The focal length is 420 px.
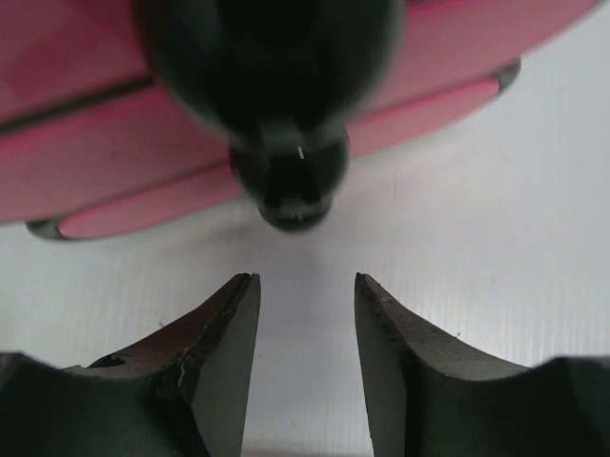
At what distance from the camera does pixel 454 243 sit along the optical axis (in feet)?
0.645

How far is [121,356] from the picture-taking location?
76mm

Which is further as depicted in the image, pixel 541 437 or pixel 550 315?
pixel 550 315

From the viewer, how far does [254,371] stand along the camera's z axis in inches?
7.58

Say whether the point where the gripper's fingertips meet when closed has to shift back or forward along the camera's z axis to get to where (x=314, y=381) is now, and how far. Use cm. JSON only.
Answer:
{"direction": "forward", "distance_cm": 4.2}

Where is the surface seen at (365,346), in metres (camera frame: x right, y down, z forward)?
(0.017, 0.034, 0.119)

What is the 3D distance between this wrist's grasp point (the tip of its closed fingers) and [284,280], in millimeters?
49

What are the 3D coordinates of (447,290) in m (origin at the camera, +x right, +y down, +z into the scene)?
(0.067, 0.030, 0.194)

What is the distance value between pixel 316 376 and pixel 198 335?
0.117 meters

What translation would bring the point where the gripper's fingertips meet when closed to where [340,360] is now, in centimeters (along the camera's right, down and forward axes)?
(1.6, 4.2, 4.3)

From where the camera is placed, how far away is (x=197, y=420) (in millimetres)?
72

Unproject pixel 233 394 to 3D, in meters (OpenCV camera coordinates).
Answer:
(-0.018, 0.042, 0.103)

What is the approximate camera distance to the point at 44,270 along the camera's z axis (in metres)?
0.201

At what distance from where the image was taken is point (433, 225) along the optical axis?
7.79 inches

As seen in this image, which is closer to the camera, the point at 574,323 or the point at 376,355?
the point at 376,355

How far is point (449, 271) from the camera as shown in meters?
0.195

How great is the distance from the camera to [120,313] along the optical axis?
0.648 feet

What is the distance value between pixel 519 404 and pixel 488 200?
17.6cm

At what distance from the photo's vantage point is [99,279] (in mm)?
200

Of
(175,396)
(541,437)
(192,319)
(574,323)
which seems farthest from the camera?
(574,323)

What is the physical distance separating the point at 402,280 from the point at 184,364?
0.142m

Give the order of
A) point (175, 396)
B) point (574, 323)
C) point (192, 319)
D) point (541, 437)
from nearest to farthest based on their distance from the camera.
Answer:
1. point (541, 437)
2. point (175, 396)
3. point (192, 319)
4. point (574, 323)

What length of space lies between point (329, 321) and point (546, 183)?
0.125m

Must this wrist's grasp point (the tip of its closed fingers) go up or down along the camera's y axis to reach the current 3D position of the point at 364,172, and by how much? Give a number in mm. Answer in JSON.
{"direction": "up", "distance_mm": 47}

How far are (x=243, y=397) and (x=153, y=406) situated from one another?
2.77 inches

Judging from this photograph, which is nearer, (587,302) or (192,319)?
(192,319)

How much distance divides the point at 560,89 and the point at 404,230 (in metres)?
0.107
